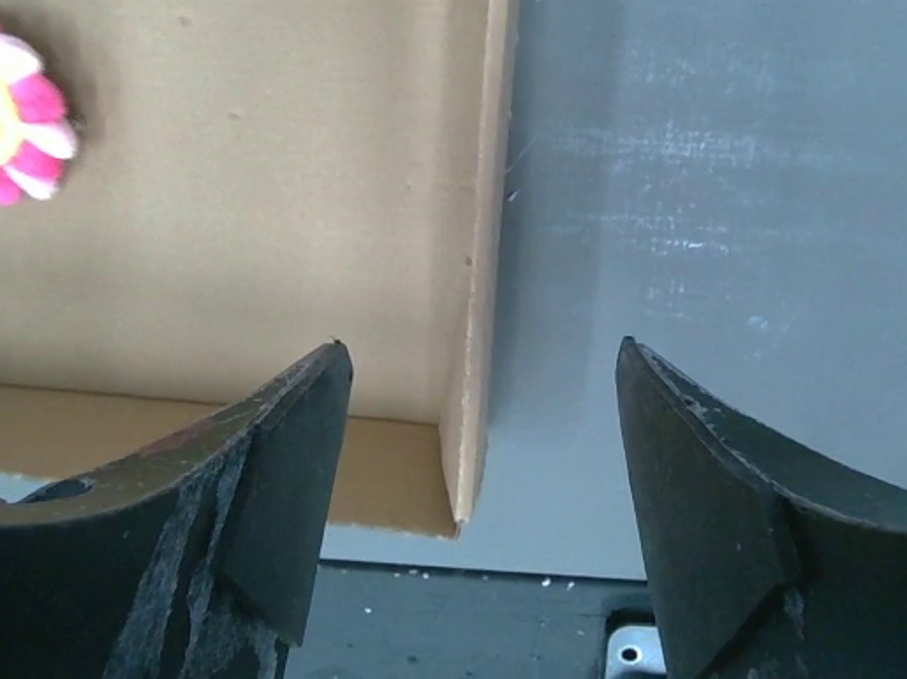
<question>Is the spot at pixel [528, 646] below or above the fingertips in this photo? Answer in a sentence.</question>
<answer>The spot at pixel [528, 646] appears below the fingertips in the photo.</answer>
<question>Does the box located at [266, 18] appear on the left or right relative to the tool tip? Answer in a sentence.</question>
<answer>To grasp the box, the jaws have to slide left.</answer>
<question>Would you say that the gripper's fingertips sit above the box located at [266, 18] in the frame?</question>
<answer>No.</answer>
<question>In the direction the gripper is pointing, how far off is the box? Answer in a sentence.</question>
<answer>The remaining forward travel before the fingers are even with the box is 13.7 centimetres.</answer>
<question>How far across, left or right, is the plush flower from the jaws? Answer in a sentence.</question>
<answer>The sideways correction needed to align the end effector with the plush flower is 16.2 centimetres left.</answer>
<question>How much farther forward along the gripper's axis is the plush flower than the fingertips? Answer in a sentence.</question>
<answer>The forward offset of the plush flower from the gripper's fingertips along the gripper's axis is 9.9 centimetres.</answer>
